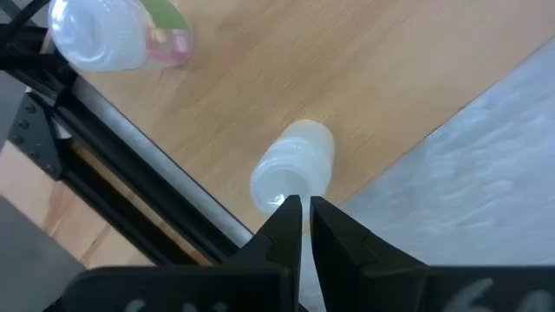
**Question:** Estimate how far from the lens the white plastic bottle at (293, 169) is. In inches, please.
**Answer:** 5.0in

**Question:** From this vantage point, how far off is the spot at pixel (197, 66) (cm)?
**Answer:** 18.9cm

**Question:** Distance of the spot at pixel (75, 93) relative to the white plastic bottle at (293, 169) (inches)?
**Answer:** 9.4in

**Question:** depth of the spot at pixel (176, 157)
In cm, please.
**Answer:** 21.6cm

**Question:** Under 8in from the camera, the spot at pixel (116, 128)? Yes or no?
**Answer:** No

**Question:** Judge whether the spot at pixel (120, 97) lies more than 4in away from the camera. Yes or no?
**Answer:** Yes

